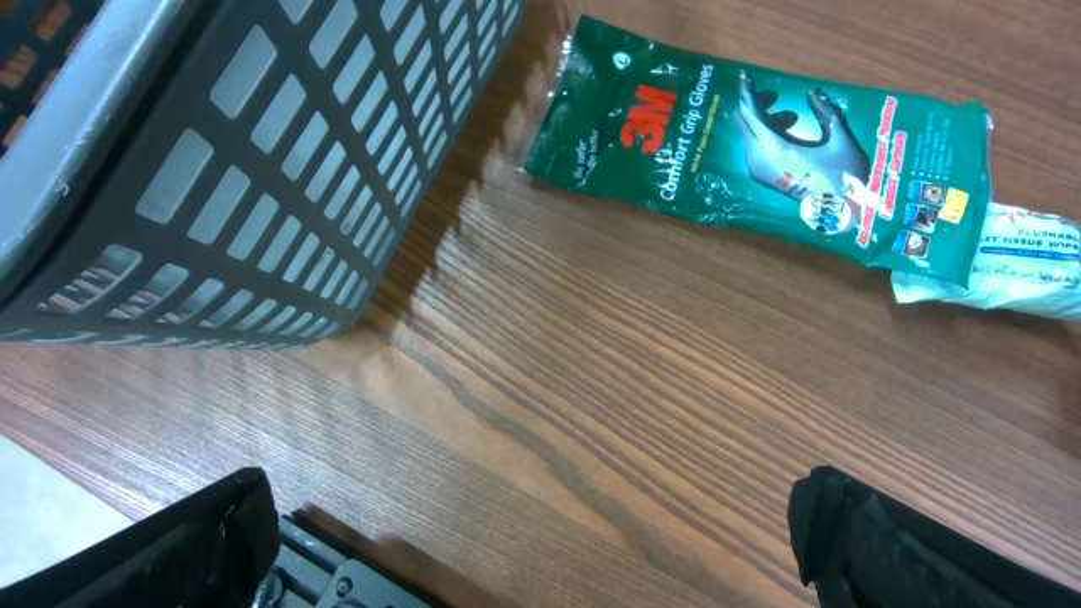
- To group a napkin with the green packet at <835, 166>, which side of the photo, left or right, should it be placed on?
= right
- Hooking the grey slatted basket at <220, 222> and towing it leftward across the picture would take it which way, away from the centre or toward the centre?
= away from the centre
